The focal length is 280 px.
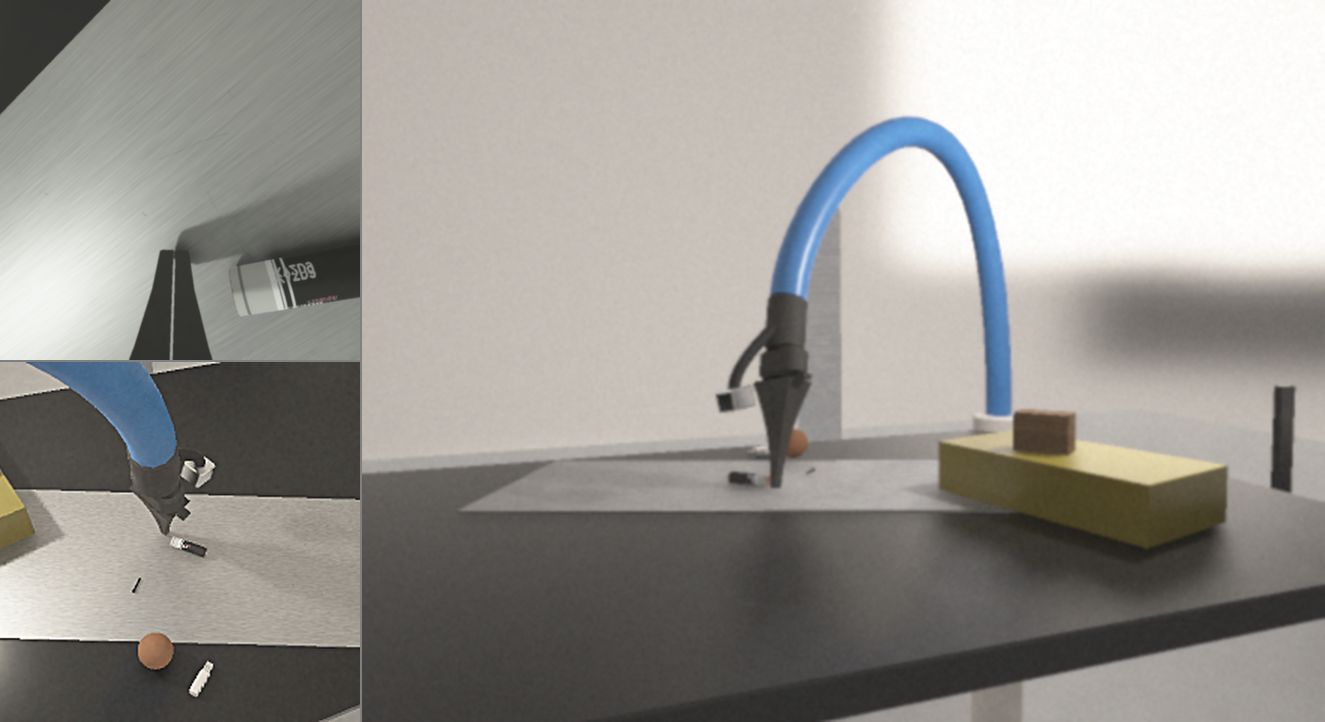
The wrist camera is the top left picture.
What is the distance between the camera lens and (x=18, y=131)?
103mm

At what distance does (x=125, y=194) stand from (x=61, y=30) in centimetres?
6.2

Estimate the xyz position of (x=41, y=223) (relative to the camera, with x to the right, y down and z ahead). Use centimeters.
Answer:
(-5.2, 1.6, 10.5)

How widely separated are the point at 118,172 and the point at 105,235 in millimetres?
24

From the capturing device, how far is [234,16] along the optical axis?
8.5 cm

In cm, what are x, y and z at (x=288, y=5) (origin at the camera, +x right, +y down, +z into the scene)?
(3.2, -5.1, 8.2)

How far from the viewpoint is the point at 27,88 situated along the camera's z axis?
10.0 centimetres

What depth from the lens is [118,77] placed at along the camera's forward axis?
0.09 metres

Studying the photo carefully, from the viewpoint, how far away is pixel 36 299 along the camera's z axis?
110 millimetres

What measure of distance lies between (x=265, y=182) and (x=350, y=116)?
31mm

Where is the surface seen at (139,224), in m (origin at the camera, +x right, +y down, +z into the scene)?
(-0.014, 0.016, 0.099)

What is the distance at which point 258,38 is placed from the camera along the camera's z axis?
0.09 meters

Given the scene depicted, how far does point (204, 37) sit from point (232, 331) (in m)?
0.10

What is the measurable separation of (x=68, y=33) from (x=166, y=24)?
36mm

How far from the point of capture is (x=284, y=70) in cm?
8.5

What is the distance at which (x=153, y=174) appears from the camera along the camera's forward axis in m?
0.10

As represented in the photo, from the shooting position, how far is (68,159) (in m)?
0.10
